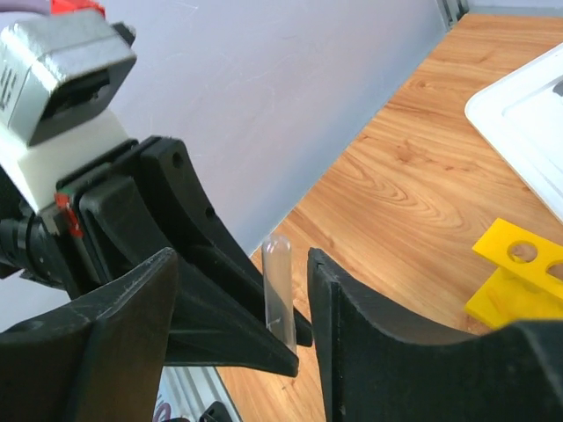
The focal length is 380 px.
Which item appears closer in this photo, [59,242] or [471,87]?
[59,242]

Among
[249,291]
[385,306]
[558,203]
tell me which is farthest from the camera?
[558,203]

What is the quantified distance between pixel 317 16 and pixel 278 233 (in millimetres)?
345

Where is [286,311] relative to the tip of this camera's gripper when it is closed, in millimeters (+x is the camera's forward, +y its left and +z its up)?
(27, -18, -28)

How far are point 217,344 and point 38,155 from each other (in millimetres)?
114

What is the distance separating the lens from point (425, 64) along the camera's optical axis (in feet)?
2.120

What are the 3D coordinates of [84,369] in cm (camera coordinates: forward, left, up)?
(6.7, 3.6, -2.9)

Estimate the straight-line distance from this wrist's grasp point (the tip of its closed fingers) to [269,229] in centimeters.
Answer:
56.5

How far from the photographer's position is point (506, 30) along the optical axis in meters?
0.586

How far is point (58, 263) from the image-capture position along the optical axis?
0.158 meters

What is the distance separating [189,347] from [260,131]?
0.468 m

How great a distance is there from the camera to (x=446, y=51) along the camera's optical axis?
2.081ft

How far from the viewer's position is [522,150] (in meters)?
0.471

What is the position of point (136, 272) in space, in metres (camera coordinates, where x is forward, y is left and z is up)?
(0.111, 0.044, -0.019)

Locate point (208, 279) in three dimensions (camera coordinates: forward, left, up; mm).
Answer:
(184, 36, -33)

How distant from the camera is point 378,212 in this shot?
0.550 metres

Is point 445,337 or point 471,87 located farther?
point 471,87

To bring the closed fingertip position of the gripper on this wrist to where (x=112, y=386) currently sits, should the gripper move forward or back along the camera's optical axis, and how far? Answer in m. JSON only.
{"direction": "back", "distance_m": 0.069}

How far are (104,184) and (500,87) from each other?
0.553 m

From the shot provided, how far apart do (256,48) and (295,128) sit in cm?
14.9

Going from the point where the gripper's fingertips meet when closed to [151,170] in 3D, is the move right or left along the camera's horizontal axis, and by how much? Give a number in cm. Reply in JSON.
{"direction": "left", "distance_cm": 4.4}

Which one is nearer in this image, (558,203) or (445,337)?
(445,337)

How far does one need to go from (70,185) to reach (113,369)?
0.307 feet

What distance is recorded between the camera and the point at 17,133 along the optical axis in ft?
0.442

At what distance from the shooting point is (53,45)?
0.383ft

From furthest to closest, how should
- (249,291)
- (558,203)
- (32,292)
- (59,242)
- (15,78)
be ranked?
(32,292)
(558,203)
(249,291)
(59,242)
(15,78)

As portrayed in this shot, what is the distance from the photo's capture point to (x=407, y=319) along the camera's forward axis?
0.081 meters
